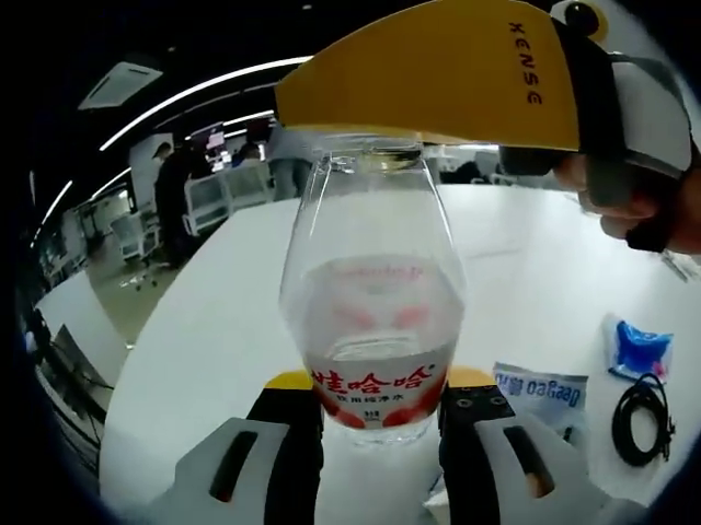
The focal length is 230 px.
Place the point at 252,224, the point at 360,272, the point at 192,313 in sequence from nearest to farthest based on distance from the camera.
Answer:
the point at 360,272, the point at 192,313, the point at 252,224

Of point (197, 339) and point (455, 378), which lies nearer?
point (455, 378)

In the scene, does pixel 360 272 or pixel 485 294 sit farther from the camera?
pixel 485 294

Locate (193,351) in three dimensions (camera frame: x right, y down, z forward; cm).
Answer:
(-21.9, 10.0, 20.7)

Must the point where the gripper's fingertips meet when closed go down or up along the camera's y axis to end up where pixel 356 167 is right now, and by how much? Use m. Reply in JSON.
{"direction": "up", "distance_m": 0.080}

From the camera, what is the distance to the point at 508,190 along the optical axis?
893 mm

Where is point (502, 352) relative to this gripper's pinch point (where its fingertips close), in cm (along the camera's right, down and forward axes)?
(13.5, 3.5, 7.7)

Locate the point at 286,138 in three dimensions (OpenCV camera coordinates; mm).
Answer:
(-690, -1045, 1547)

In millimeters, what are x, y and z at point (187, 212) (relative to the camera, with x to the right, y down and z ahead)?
(-1865, -572, 1737)

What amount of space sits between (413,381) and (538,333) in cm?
23.3

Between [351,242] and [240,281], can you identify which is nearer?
[351,242]

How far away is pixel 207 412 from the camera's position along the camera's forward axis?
0.474ft

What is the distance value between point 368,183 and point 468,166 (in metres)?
2.665

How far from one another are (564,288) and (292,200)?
2.769ft

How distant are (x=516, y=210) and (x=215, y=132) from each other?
3.349 metres

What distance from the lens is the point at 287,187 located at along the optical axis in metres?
1.812

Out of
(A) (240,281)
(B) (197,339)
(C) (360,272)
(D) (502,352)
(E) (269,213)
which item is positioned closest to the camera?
(C) (360,272)

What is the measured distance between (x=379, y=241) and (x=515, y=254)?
411 mm

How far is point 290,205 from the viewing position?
740 mm

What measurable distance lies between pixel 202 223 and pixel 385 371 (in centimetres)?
255.7

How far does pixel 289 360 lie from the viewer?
21.0 cm

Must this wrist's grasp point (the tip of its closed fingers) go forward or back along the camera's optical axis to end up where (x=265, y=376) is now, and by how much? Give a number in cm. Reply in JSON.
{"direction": "forward", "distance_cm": 6.6}

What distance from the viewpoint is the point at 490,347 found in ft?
0.687

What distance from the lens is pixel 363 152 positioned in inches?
2.42

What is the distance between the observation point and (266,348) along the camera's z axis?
222mm

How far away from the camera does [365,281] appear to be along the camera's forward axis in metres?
0.064

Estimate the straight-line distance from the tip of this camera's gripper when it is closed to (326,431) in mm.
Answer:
86
